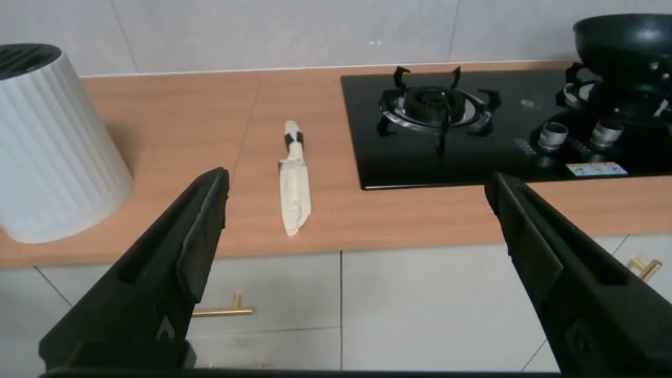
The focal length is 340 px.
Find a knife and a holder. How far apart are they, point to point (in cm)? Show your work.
Knife: pixel (296, 189), depth: about 45.9 cm
Holder: pixel (53, 142), depth: about 37.8 cm
Offset across the image: about 27.0 cm
Depth offset = 45.9 - 37.8 = 8.1 cm
Distance = sqrt(offset across the image^2 + depth offset^2) = sqrt(27.0^2 + 8.1^2) = 28.2 cm
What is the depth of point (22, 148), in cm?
35.6
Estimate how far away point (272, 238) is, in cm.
41.8
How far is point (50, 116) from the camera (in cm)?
37.1
